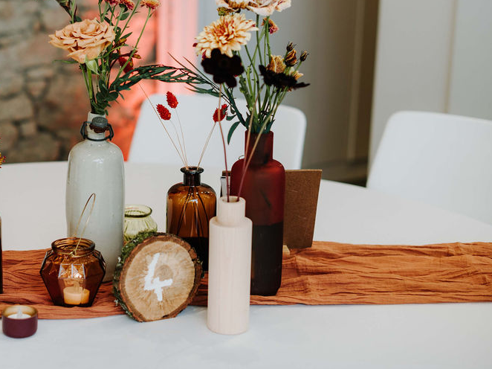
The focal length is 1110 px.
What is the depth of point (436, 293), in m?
1.495
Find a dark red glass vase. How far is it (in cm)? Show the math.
Location: (262, 210)
Endpoints: (258, 135), (269, 294)
Apparent span = sqrt((269 - 258)**2 + (294 - 135)**2) = 159 px
Real span ~ 20.9 cm
Distance from the camera = focal length * real span / apparent span = 1110 * 20.9 / 159 = 145.9 cm
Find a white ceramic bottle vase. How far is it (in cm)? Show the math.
Location: (105, 187)
Endpoints: (91, 113), (103, 281)
Apparent span = sqrt((103 - 91)**2 + (281 - 113)**2) = 168 px
Real span ~ 22.9 cm
Distance from the camera = focal length * real span / apparent span = 1110 * 22.9 / 168 = 151.3 cm
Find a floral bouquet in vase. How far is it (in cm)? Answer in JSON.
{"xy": [252, 110], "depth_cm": 143.3}
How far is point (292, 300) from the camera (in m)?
1.466
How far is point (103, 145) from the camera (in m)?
1.506
